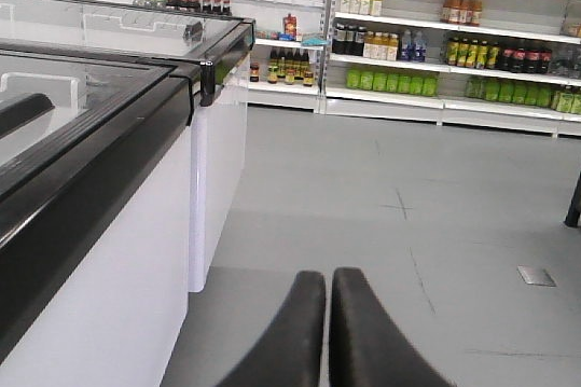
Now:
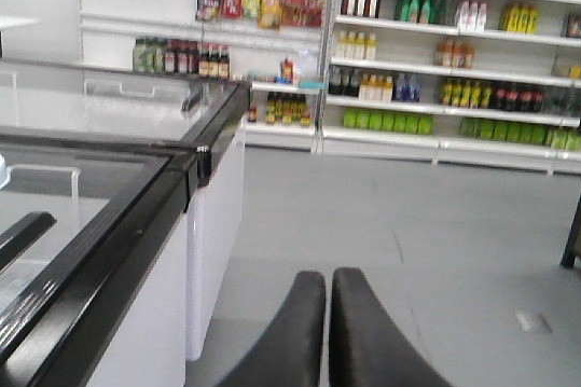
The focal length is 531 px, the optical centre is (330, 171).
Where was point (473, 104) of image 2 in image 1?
[480, 63]
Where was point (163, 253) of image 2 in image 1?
[166, 159]
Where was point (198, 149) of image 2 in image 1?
[202, 63]
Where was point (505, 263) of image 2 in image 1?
[508, 218]
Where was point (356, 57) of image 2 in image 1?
[361, 12]
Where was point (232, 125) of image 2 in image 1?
[236, 52]
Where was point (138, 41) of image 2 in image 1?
out of view
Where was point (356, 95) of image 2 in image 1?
[360, 53]
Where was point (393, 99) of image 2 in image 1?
[399, 58]
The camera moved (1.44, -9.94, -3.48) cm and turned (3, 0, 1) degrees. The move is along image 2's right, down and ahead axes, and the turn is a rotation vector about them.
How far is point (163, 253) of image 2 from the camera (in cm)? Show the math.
Same point in image 1: (166, 159)
Lens distortion: small
With the camera's turn undone = (166, 159) rotated by (-3, 0, -1) degrees = (166, 190)
Parallax in y = 190 − 253 = -63 px
Pixels from centre = 190 − 171 = 19 px
Depth = (focal length × move down − pixels from centre × move ahead) ÷ parallax = (531 × (-9.94) − 19 × (-3.48)) ÷ (-63) = (-5278.14 − (-66.12)) ÷ (-63) = -5212.02 ÷ (-63) = 82.7 cm
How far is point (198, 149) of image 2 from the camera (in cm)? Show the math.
Same point in image 1: (202, 63)
Lens distortion: small
With the camera's turn undone = (202, 63) rotated by (-3, 0, -1) degrees = (202, 94)
Parallax in y = 94 − 149 = -55 px
Pixels from centre = 94 − 171 = -77 px
Depth = (focal length × move down − pixels from centre × move ahead) ÷ parallax = (531 × (-9.94) − (-77) × (-3.48)) ÷ (-55) = (-5278.14 − 267.96) ÷ (-55) = -5546.1 ÷ (-55) = 100.8 cm
